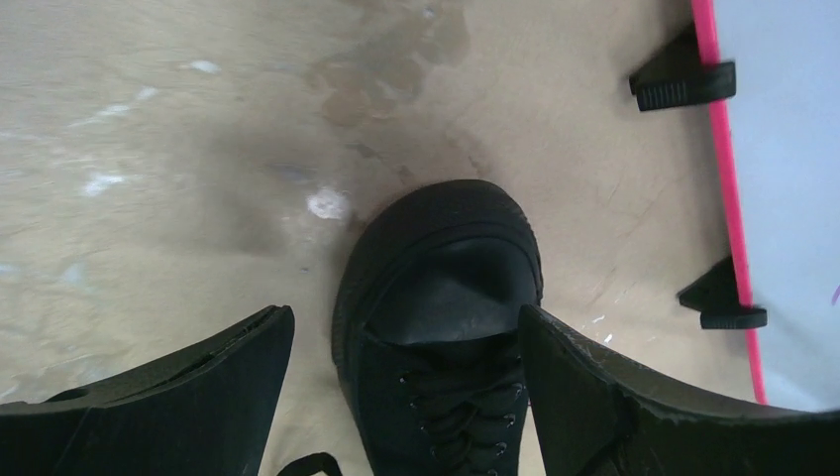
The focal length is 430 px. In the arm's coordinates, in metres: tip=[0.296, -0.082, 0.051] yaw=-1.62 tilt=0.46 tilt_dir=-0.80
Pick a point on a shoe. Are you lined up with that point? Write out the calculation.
Shoe: pixel (442, 278)
Going straight down, the gripper lands at: (400, 306)
Gap right in the picture ≈ 0.016 m
Gap up in the picture ≈ 0.010 m
Picture right, in the arm's axes = (cos(yaw), sin(yaw)) = (cos(-1.62), sin(-1.62)) = (-0.049, -0.999)
Picture up, in the arm's axes = (-sin(yaw), cos(yaw)) = (0.999, -0.049)
Move = gap right * picture right + gap up * picture up = 0.016 * (-0.049, -0.999) + 0.010 * (0.999, -0.049) = (0.009, -0.016) m
Target = tip + move = (0.296, -0.082) + (0.009, -0.016) = (0.305, -0.098) m
Distance to move = sqrt(0.009^2 + (-0.016)^2) = 0.018 m
Lined up (within 0.02 m)? 0.018 < 0.02, so yes
